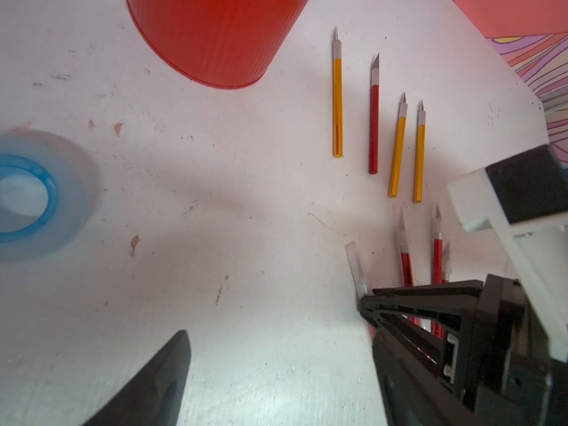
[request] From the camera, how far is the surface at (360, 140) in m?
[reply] The z-distance from the camera to the surface at (360, 140) is 0.236 meters.
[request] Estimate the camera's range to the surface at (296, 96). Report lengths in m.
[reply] The depth of the surface at (296, 96) is 0.203 meters.
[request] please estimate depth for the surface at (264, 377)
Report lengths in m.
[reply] The surface at (264, 377) appears at a camera distance of 0.154 meters.
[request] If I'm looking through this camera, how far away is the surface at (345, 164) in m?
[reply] In this image, the depth of the surface at (345, 164) is roughly 0.220 meters.
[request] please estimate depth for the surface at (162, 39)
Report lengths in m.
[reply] From the viewpoint of this photo, the surface at (162, 39) is 0.139 meters away.
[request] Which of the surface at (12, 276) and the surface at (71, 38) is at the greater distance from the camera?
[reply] Of the surface at (12, 276) and the surface at (71, 38), the camera is farther from the surface at (71, 38).
